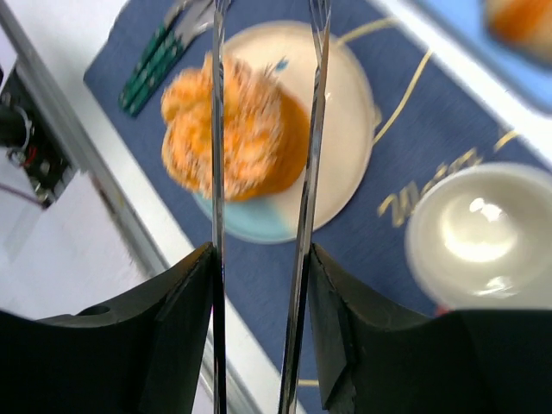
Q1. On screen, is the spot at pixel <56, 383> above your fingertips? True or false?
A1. False.

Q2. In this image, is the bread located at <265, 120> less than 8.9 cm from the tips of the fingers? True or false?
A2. False.

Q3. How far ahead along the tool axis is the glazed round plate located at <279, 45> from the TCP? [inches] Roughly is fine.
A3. 10 in.

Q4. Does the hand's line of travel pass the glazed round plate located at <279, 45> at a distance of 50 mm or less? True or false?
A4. True.

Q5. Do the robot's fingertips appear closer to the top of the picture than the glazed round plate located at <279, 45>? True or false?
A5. False.

